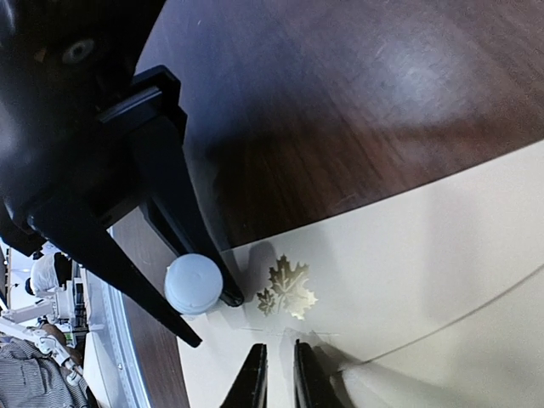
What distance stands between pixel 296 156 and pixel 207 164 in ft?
0.22

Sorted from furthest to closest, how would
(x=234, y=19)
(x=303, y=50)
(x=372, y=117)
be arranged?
(x=234, y=19)
(x=303, y=50)
(x=372, y=117)

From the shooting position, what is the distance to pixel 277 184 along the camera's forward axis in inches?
4.38

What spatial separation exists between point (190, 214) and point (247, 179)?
1.30 inches

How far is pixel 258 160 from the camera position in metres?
0.12

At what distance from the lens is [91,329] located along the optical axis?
599 mm

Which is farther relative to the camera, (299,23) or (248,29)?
(248,29)

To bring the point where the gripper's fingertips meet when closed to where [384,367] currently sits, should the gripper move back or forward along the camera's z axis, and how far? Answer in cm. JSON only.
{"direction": "back", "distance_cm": 2.0}

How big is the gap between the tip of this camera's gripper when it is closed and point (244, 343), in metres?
0.03

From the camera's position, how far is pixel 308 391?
0.06m

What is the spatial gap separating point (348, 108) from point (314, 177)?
0.03 m

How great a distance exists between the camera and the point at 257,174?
0.397 ft

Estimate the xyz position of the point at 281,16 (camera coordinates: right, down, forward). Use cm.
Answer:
(0.3, -8.7, 11.6)

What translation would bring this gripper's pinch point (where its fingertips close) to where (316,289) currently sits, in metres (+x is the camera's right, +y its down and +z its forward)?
(0.012, -0.025, 0.001)

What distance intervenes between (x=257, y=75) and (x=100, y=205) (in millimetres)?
93

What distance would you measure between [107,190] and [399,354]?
4.88 inches

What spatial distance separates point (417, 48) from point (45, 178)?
0.415ft

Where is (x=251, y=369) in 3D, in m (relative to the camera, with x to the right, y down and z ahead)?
(-0.007, 0.048, 0.074)

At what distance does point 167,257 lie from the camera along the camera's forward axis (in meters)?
0.19

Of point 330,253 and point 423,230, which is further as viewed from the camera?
point 330,253

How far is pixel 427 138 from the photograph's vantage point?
0.227ft

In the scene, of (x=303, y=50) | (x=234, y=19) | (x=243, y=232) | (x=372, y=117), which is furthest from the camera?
(x=234, y=19)

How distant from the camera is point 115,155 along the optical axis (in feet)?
0.32

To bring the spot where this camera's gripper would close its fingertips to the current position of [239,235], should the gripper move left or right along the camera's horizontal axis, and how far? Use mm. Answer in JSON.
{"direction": "left", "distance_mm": 18}

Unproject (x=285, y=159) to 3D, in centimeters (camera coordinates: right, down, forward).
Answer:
(0.3, -1.6, 10.9)

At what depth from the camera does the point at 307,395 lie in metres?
0.06
